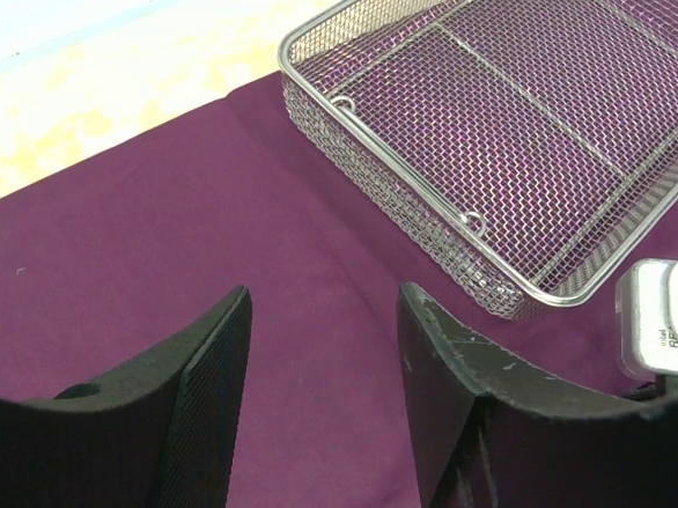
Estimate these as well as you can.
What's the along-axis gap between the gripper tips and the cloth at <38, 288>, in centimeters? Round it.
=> 10 centimeters
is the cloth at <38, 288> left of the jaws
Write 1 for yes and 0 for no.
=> 1
